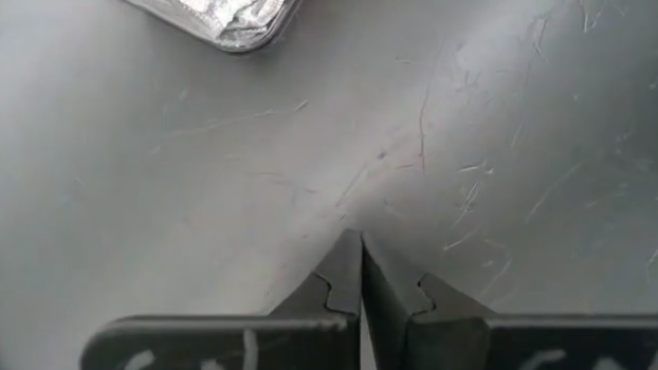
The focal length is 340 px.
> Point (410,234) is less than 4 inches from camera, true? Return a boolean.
False
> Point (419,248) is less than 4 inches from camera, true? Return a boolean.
False
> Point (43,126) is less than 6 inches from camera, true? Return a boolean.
False
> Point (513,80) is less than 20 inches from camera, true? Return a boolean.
True
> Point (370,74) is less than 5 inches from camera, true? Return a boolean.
False
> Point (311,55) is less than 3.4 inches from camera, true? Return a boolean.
False
